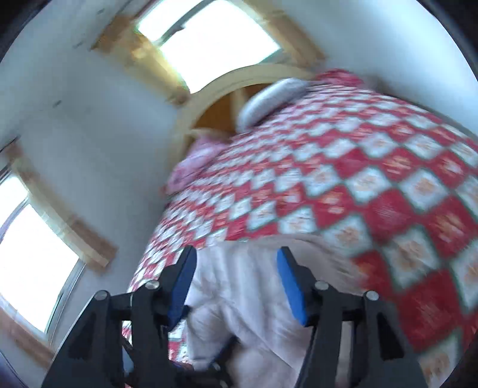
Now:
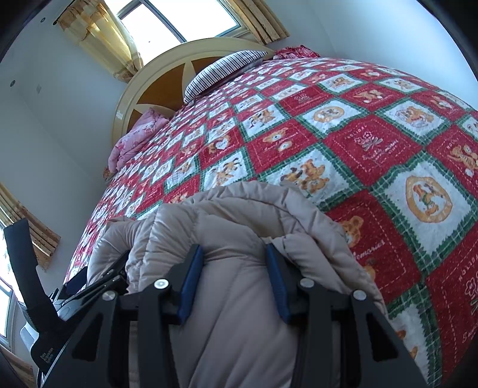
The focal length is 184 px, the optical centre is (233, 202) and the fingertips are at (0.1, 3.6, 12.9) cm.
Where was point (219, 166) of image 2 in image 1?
[293, 218]
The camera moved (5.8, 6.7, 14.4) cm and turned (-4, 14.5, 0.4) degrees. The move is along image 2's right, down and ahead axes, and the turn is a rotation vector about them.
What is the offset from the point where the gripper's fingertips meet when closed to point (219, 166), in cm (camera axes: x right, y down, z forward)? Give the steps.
Same point in image 1: (293, 218)
Lens distortion: small
With the camera's turn undone = (293, 218) rotated by (4, -14.5, -0.4) degrees = (244, 204)
Parallax in y = 204 - 166 = 38 px
Pixels from centre = 204 - 202 = 2 px
Depth = (focal length * move down - pixels from centre * move ahead) / parallax = (184 * 6.7 - 2 * 14.4) / 38 = (1232.8 - 28.8) / 38 = 1204 / 38 = 31.7 cm
Right of the camera: about -2.6 cm
Down from the camera: about -6.4 cm
Offset = (right, down, depth) - fingertips = (-2.6, -6.4, 31.7) - (0.1, 3.6, 12.9) = (-2.7, -10.0, 18.8) cm
Would the fingertips close on that exact spot? no
